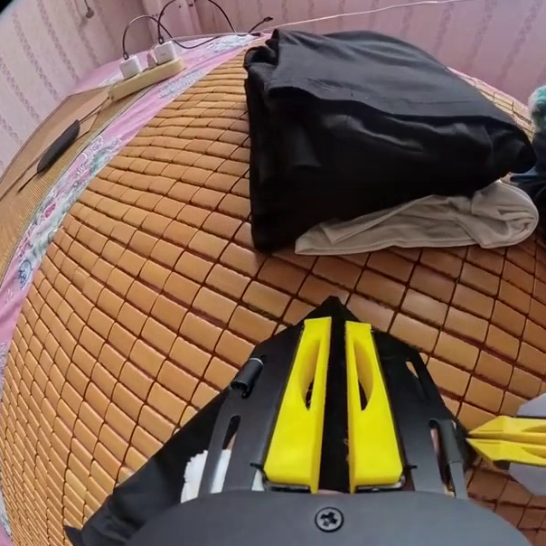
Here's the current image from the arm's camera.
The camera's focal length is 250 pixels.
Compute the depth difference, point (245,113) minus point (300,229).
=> 0.15 metres.
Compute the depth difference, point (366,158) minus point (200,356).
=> -0.07 metres.
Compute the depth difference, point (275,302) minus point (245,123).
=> -0.13 metres.
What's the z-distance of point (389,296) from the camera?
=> 0.22 metres.
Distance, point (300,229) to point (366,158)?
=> 0.10 metres.
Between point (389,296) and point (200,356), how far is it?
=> 0.19 metres.
